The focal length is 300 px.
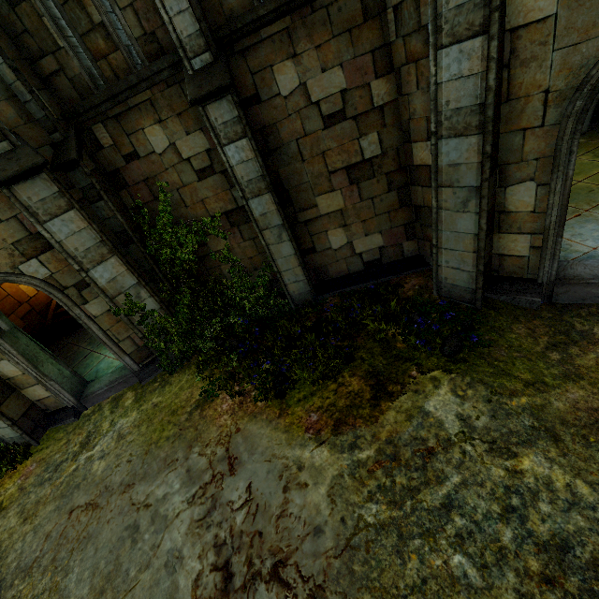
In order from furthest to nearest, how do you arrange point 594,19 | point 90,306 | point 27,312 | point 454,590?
point 27,312 > point 90,306 > point 594,19 > point 454,590

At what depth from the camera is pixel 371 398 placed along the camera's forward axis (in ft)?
17.5

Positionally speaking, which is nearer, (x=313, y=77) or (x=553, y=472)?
(x=553, y=472)

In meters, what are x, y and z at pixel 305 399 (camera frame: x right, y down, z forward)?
(0.12, 1.94, 5.83)

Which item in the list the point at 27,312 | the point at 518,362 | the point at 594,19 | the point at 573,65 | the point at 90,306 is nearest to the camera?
the point at 594,19

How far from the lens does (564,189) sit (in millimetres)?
4691

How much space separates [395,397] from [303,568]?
2.74 meters

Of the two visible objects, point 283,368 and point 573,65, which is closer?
point 573,65

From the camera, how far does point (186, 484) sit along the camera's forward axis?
5375 mm

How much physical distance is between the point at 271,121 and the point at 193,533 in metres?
7.63

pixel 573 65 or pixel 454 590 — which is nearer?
pixel 454 590

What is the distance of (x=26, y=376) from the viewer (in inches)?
299

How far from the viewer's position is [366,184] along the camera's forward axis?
6.82m

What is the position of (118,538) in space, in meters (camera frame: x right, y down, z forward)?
(-3.07, 4.05, 5.07)

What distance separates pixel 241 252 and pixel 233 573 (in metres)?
6.35

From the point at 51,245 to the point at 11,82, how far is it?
3113 mm

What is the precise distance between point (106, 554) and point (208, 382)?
10.9ft

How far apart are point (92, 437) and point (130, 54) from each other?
28.0 feet

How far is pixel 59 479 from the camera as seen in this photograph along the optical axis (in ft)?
21.8

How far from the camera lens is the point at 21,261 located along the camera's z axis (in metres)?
6.48

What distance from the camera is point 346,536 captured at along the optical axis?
156 inches

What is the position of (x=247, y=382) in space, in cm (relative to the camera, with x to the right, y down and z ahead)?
(-116, 184, 666)

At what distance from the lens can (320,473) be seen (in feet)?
15.4
